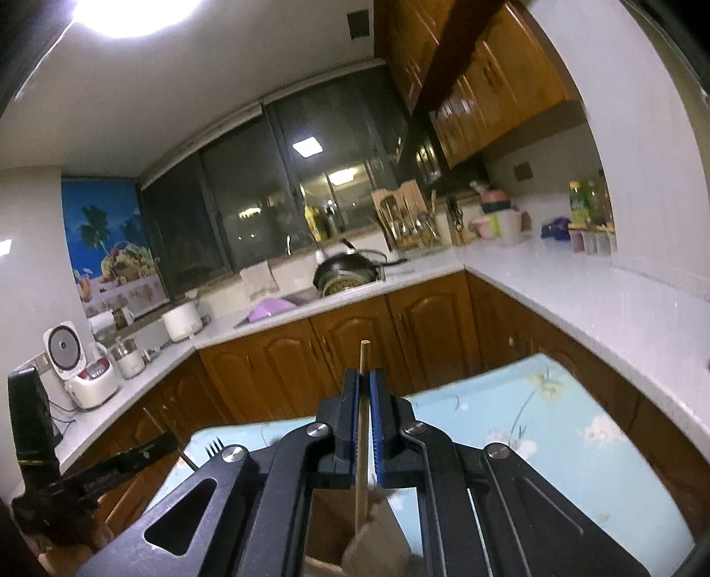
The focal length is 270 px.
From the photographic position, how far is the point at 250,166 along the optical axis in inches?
63.05

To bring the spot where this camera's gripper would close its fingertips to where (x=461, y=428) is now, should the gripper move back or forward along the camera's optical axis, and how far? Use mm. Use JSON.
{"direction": "forward", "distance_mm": 199}

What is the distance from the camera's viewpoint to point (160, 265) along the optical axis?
69.54 inches

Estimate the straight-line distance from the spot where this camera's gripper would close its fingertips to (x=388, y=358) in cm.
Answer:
104.4

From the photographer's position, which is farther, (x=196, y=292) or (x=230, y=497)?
(x=196, y=292)

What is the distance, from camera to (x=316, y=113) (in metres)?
1.499

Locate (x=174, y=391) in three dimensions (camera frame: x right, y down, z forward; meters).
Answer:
(-0.884, 0.415, 1.035)

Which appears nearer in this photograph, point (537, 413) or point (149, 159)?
point (537, 413)

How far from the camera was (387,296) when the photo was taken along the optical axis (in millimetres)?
1077

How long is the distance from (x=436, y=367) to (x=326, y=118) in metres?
1.654

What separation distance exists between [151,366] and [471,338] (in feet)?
5.135

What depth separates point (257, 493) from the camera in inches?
2.48

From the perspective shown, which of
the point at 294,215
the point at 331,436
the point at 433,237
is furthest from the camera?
the point at 294,215

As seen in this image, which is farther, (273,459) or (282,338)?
(282,338)

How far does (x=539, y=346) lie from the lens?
0.535 metres

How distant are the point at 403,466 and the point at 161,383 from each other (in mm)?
1328

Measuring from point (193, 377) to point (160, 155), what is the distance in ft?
5.609

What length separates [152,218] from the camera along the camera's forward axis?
165.2 cm

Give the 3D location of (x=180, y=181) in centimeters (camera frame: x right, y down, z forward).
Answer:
(-137.9, -93.8, 160.7)

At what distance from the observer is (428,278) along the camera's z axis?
41.10 inches

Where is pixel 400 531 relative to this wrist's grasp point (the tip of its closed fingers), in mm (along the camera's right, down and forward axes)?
(32, 152, 38)

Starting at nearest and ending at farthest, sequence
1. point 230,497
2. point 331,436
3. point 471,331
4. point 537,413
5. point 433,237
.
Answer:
point 230,497
point 331,436
point 537,413
point 471,331
point 433,237

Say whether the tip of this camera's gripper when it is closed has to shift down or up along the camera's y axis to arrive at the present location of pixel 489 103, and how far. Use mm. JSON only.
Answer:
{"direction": "up", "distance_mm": 761}

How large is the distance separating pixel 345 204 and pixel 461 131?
0.875 m

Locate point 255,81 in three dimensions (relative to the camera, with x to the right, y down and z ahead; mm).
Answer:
(-677, -1439, 1227)

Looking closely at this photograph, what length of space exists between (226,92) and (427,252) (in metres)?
1.639

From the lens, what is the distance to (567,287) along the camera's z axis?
49.0cm
